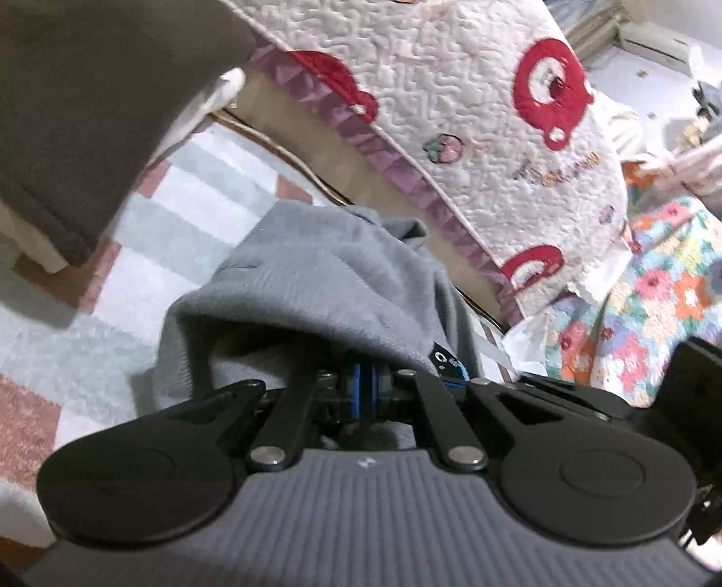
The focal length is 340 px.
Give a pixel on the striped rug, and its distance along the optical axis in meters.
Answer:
(189,208), 0.292 meters

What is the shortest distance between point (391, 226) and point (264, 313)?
420mm

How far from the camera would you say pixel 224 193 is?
349 millimetres

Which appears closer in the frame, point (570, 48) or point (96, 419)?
point (96, 419)

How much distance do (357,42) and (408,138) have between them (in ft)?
0.634

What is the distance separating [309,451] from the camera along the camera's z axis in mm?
64

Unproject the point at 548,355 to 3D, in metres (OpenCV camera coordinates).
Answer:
(0.589, 0.240, 0.929)

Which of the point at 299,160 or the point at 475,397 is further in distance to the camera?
the point at 299,160

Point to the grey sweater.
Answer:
(325, 280)

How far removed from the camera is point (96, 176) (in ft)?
0.416

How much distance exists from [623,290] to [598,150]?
1.826 ft

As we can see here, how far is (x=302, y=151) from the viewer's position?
21.26 inches

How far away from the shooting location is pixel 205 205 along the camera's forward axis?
0.312 metres

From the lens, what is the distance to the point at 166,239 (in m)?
0.249

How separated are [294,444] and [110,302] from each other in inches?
7.66

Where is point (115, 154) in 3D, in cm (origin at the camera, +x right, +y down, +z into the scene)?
(-13.6, -6.9, 13.8)

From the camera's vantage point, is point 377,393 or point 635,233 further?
point 635,233

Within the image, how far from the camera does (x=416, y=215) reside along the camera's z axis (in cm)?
66.1

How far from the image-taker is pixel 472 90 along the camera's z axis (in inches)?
19.34
